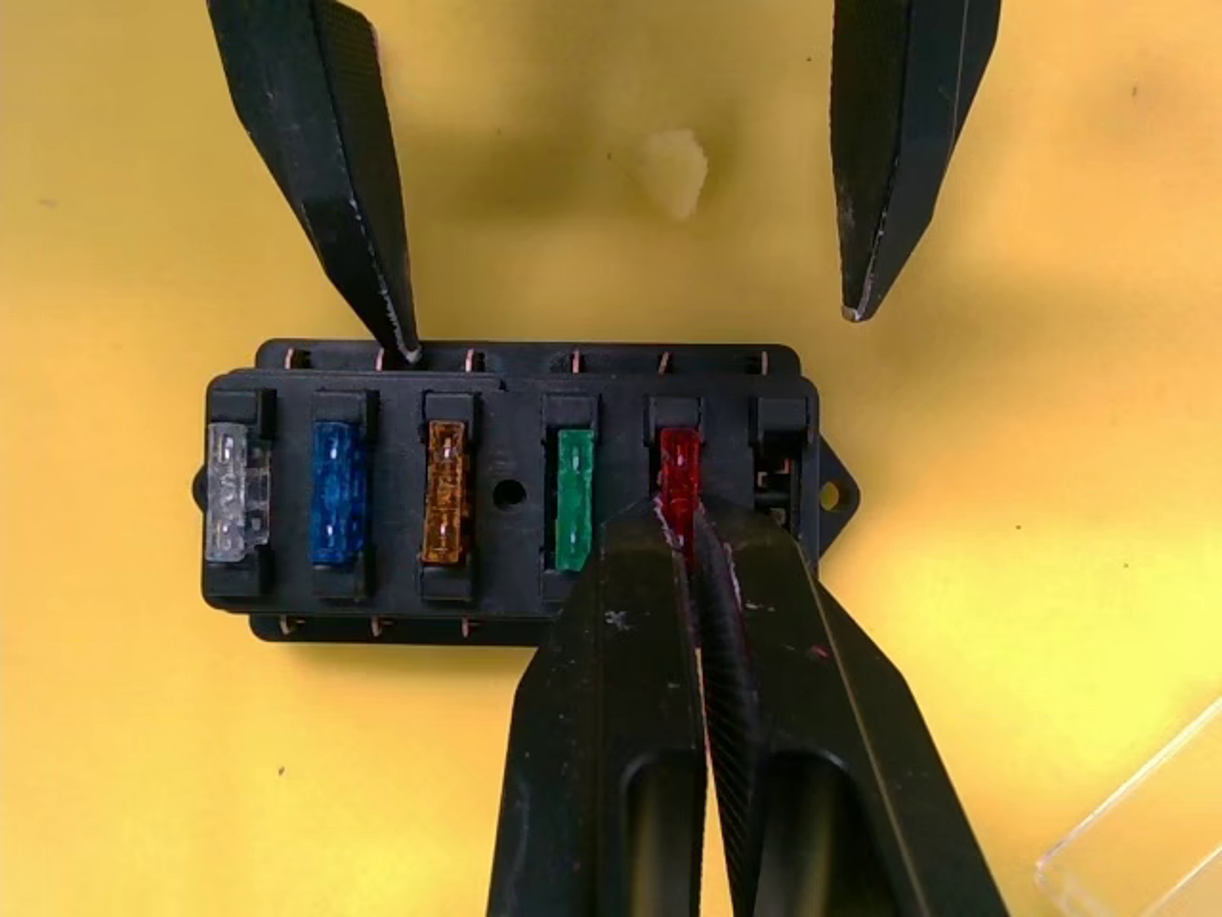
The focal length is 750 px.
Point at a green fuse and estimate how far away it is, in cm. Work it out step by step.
Location: (575, 463)
Endpoints: (572, 570), (576, 431)
Apparent size = sqrt((576 - 572)^2 + (570 - 431)^2) = 139 px
Actual size: about 2.1 cm
Distance from the camera = focal length * actual size / apparent size = 750 * 2.1 / 139 = 11.3 cm
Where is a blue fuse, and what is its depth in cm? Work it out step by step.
Location: (340, 478)
Endpoints: (337, 565), (342, 423)
Apparent size = sqrt((342 - 337)^2 + (565 - 423)^2) = 142 px
Actual size: about 2.1 cm
Distance from the camera = focal length * actual size / apparent size = 750 * 2.1 / 142 = 11.1 cm
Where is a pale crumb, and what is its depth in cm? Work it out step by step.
Location: (673, 163)
Endpoints: (673, 130), (673, 216)
Apparent size = 216 - 130 = 86 px
Actual size: about 1.7 cm
Distance from the camera = focal length * actual size / apparent size = 750 * 1.7 / 86 = 14.8 cm
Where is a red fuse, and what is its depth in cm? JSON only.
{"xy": [680, 444], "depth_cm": 11.0}
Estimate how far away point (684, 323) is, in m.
0.142
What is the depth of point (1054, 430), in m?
0.143
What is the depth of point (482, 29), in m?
0.143
